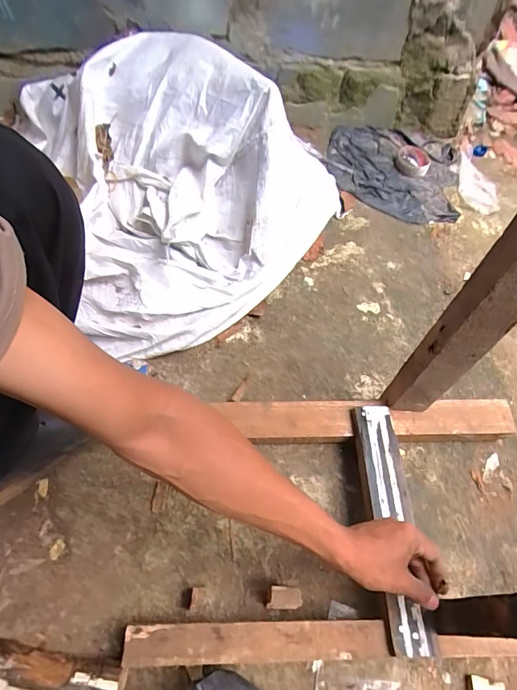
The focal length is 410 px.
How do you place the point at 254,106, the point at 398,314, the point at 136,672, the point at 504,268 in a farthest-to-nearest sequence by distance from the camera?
the point at 398,314 → the point at 254,106 → the point at 136,672 → the point at 504,268

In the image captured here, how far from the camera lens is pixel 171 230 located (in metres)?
0.73

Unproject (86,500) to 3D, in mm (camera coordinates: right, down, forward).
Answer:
(-247, 224, 588)

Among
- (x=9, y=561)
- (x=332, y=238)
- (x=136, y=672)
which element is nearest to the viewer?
(x=136, y=672)

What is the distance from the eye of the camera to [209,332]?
0.72m

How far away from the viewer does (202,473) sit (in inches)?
14.45

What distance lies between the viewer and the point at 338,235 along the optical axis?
0.90 m

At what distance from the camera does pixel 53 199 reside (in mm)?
267

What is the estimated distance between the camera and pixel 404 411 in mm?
651

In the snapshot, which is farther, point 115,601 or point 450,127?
point 450,127

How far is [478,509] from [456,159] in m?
0.90

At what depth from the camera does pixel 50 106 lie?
0.89m

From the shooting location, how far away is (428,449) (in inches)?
26.29

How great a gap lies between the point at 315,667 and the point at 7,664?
0.36 m

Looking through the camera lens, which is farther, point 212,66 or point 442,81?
point 442,81

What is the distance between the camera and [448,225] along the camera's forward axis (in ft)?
3.12

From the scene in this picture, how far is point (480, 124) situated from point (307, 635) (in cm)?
134.3

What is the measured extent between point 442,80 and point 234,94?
24.20 inches

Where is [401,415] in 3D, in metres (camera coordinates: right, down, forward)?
(0.228, 0.112, 0.650)

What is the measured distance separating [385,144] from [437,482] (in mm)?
894

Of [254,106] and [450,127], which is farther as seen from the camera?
[450,127]

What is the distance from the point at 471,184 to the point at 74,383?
3.611ft

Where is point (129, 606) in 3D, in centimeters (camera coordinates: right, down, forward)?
(-16.7, 33.9, 53.1)
